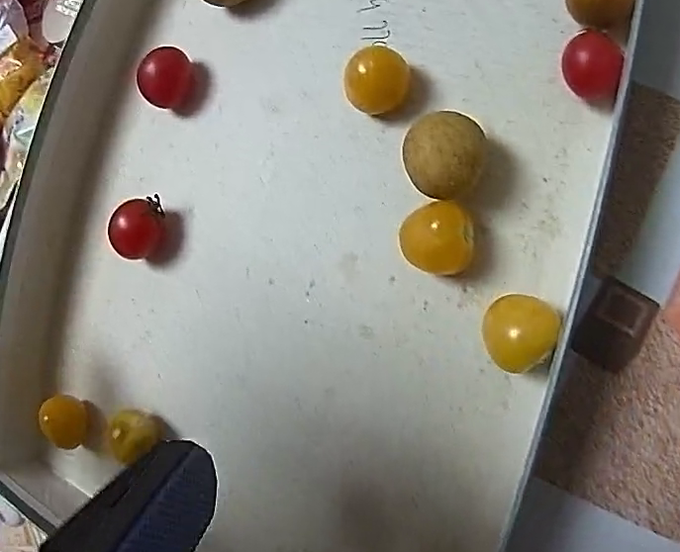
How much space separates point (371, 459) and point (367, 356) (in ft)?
0.109

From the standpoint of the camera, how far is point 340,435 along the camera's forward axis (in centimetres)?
19.4

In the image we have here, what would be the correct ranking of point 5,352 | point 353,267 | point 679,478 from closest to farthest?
point 679,478
point 353,267
point 5,352

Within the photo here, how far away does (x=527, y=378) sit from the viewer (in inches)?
6.83

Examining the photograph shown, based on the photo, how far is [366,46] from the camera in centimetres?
20.1

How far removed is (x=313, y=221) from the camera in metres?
0.202

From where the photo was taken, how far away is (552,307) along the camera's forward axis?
0.172m

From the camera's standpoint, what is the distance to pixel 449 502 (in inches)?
7.06

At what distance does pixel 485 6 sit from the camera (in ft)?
0.614

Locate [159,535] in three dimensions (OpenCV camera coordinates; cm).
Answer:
(-3.2, 4.3, 9.3)

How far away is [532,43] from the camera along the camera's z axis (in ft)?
0.592

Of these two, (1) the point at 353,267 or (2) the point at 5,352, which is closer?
(1) the point at 353,267

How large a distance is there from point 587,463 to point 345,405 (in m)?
0.078

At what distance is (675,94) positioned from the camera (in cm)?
16.4

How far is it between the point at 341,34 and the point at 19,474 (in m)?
0.226

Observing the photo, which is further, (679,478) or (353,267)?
(353,267)

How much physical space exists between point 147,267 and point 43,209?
0.182 ft

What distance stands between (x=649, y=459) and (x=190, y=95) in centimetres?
20.9

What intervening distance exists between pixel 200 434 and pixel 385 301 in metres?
0.086

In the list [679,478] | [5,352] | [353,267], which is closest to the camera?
[679,478]

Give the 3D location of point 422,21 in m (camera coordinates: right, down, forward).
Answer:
(0.025, -0.087, 0.195)

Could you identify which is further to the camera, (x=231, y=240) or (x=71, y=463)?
(x=71, y=463)

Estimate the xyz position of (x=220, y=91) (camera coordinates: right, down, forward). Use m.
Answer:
(-0.048, -0.069, 0.223)
